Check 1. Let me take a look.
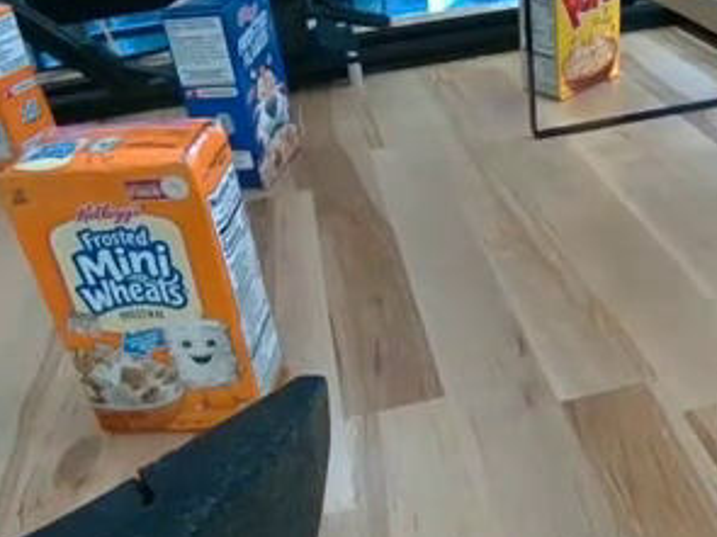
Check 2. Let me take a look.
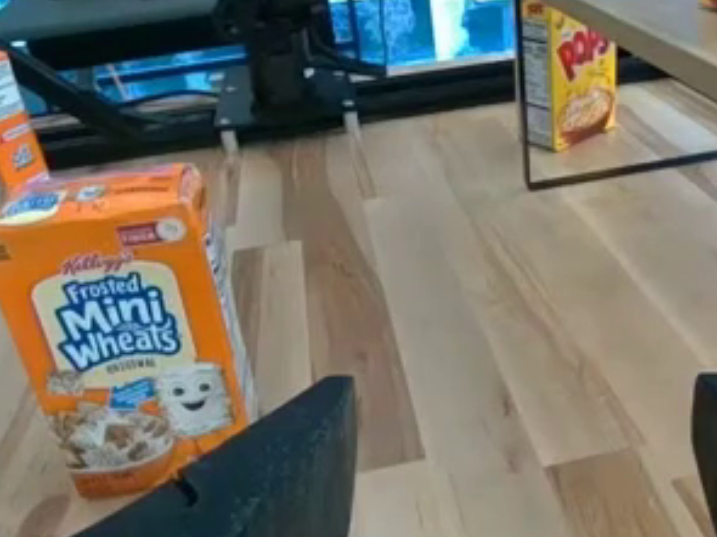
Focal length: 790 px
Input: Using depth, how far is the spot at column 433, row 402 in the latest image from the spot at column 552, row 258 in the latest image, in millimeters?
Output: 144 millimeters
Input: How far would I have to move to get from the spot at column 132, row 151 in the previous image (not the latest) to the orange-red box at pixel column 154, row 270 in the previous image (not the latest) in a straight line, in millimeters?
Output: 45 millimeters
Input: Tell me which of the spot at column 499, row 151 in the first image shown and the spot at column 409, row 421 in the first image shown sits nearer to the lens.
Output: The spot at column 409, row 421 in the first image shown
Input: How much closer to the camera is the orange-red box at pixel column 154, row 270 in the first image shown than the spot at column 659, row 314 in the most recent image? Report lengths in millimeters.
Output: 83 millimeters
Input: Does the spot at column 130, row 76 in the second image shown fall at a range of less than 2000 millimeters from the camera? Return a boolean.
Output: True
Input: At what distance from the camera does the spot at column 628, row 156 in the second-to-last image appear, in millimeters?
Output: 502 millimeters
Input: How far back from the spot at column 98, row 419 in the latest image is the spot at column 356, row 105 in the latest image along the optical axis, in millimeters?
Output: 408 millimeters
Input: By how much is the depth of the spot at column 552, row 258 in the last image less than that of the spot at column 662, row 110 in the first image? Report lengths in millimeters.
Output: 99 millimeters
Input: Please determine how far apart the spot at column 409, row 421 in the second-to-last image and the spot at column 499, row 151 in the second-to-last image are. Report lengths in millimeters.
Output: 269 millimeters
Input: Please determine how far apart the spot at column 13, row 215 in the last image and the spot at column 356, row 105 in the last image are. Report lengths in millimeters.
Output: 474 millimeters
